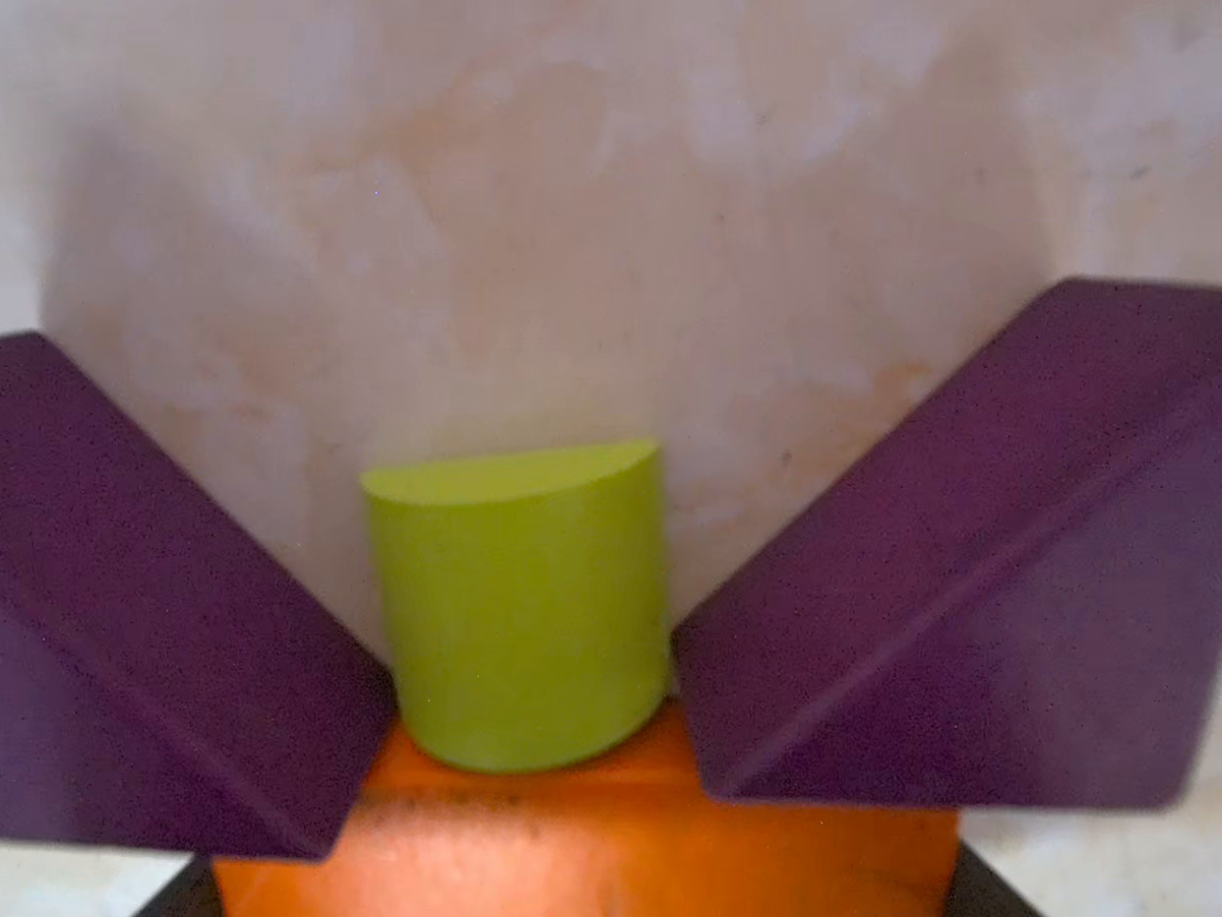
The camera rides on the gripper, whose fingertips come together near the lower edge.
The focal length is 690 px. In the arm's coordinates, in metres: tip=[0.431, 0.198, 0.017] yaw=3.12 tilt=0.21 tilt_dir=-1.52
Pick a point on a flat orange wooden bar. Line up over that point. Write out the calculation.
Flat orange wooden bar: at (583, 885)
Going straight down, the gripper lands at: (555, 886)
Offset right in the image: about 0.004 m
Offset up in the image: about 0.012 m
Image right, in the arm's axes = (cos(yaw), sin(yaw)) = (cos(3.12), sin(3.12)) = (-1.000, 0.022)
Image up, in the arm's axes = (-sin(yaw), cos(yaw)) = (-0.022, -1.000)
Move = offset right * image right + offset up * image up = 0.004 * (-1.000, 0.022) + 0.012 * (-0.022, -1.000) = (-0.004, -0.012) m
Goal = tip + move = (0.431, 0.198) + (-0.004, -0.012) = (0.427, 0.186) m
Distance to move = sqrt((-0.004)^2 + (-0.012)^2) = 0.013 m
Lined up to begin with (within 0.02 m)? 0.013 < 0.02, so yes
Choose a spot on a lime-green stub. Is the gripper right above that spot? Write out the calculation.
Lime-green stub: at (518, 611)
Going straight down, the gripper lands at: (555, 886)
Offset right in the image: about -0.004 m
Offset up in the image: about 0.045 m
Image right, in the arm's axes = (cos(yaw), sin(yaw)) = (cos(3.12), sin(3.12)) = (-1.000, 0.022)
Image up, in the arm's axes = (-sin(yaw), cos(yaw)) = (-0.022, -1.000)
Move = offset right * image right + offset up * image up = -0.004 * (-1.000, 0.022) + 0.045 * (-0.022, -1.000) = (0.003, -0.045) m
Goal = tip + move = (0.431, 0.198) + (0.003, -0.045) = (0.434, 0.153) m
Distance to move = sqrt(0.003^2 + (-0.045)^2) = 0.045 m
Lined up (within 0.02 m)? 0.045 >= 0.02, so no
